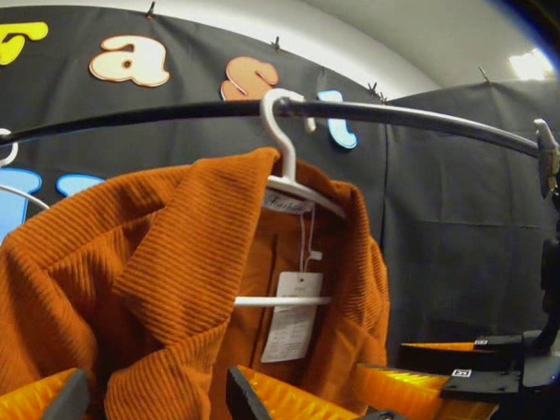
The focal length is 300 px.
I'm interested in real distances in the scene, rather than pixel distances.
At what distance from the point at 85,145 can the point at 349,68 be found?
4.449 ft

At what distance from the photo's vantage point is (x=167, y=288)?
0.431 ft

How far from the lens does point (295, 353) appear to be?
0.789 ft

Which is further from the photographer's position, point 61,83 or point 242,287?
point 61,83

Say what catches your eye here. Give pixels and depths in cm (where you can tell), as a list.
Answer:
- black rail (398, 116)
- jacket (158, 314): 12.5 cm

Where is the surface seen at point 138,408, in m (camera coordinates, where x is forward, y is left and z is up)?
(0.105, 0.060, -0.115)

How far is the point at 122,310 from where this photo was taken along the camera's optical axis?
0.430 feet

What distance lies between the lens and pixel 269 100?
0.742 ft

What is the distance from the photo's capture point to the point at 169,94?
73.4cm

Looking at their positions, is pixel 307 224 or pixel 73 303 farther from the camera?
pixel 307 224

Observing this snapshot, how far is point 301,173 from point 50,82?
763 mm

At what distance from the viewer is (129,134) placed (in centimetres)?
65.2

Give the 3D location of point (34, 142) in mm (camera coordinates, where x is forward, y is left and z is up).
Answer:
(510, 563, 211)

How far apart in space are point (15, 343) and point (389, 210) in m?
0.914

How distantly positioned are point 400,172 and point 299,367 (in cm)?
80.0

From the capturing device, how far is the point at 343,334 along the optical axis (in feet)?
0.773

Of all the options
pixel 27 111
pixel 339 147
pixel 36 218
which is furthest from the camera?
pixel 339 147

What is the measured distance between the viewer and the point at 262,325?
0.738 ft
